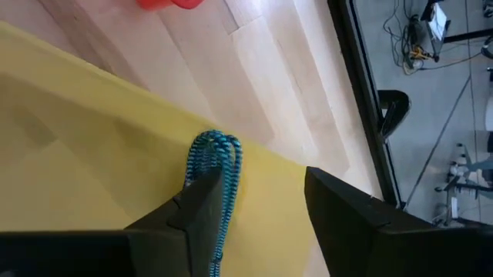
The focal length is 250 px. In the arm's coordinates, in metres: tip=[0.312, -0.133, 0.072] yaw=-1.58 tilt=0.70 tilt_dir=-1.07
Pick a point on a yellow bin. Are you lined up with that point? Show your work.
Yellow bin: pixel (96, 138)
Where the gripper would land if lowered vertically: (239, 172)
Gap right in the image ≈ -0.057 m
Gap up in the image ≈ 0.016 m
Image right, in the arm's axes = (cos(yaw), sin(yaw)) = (cos(-1.58), sin(-1.58)) = (-0.009, -1.000)
Image up, in the arm's axes = (-sin(yaw), cos(yaw)) = (1.000, -0.009)
Move = gap right × image right + gap up × image up = -0.057 × (-0.009, -1.000) + 0.016 × (1.000, -0.009) = (0.017, 0.057) m
Target = tip + move = (0.312, -0.133) + (0.017, 0.057) = (0.329, -0.076) m
Length of the move = √(0.017² + 0.057²) = 0.059 m
Lined up (within 0.02 m)? 0.059 ≥ 0.02, so no
